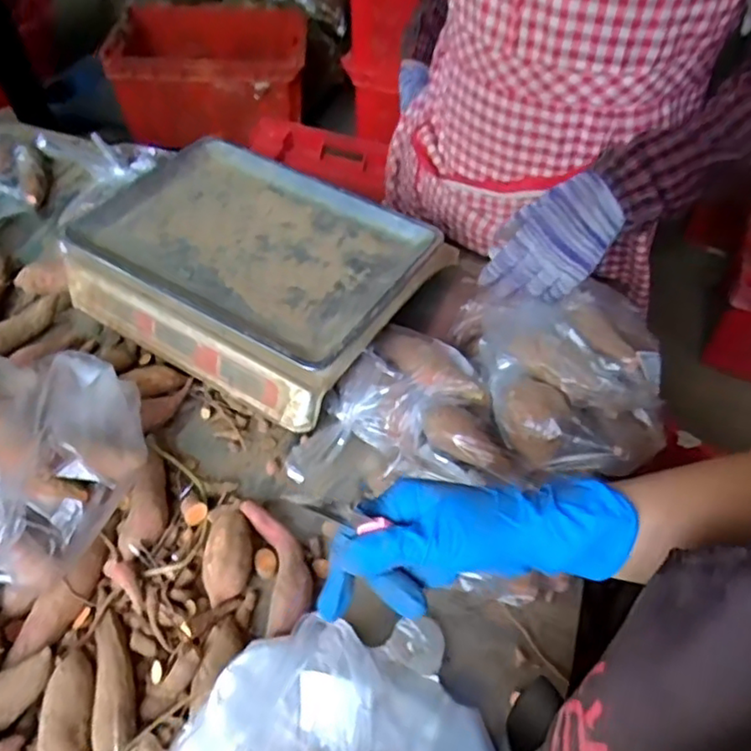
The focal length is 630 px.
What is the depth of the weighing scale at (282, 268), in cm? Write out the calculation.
Edge pixels: (63, 235), (455, 260)
True size ~ 44.3 cm
Apparent size = sqrt((455 - 63)**2 + (260 - 235)**2) = 393 px
Distance = focal length * true size / apparent size = 630 * 44.3 / 393 = 71.0 cm
